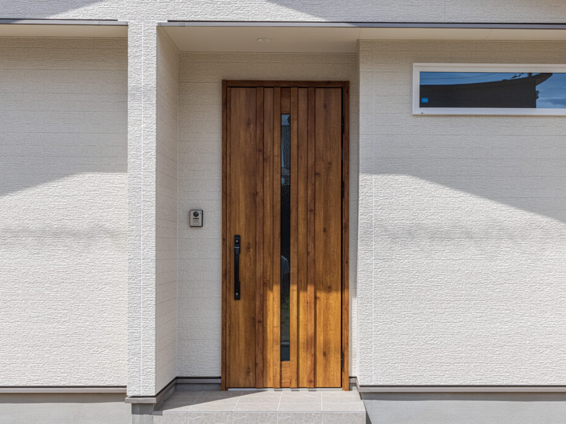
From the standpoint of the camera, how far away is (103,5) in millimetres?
3906

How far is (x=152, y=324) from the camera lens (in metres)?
3.86

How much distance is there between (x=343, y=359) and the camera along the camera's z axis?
4.43 meters

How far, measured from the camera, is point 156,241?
3.89 m

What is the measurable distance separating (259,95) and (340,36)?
0.81 m

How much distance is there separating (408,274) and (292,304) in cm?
94

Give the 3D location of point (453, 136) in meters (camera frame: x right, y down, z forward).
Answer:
(1.25, -0.55, 4.16)

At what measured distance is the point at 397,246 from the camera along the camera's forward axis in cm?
412

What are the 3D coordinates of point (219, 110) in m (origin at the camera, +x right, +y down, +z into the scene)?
(-0.50, -0.80, 4.50)

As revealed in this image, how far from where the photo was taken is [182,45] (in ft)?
14.3

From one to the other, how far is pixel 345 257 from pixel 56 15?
2.70 meters

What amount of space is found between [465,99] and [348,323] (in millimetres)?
1908

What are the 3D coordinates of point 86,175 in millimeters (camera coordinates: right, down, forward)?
(-1468, -274, 4259)

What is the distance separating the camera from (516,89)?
420 cm

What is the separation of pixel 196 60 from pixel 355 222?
180 cm

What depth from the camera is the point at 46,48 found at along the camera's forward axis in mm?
4261

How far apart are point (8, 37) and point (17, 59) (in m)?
0.17

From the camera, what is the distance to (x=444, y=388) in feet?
13.3
